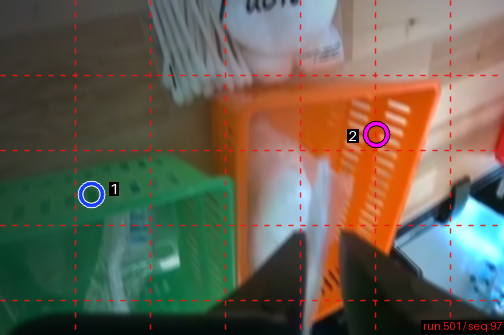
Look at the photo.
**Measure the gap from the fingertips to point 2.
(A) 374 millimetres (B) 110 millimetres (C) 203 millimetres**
B

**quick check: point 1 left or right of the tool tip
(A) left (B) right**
A

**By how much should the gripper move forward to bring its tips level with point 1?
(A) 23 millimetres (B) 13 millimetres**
B

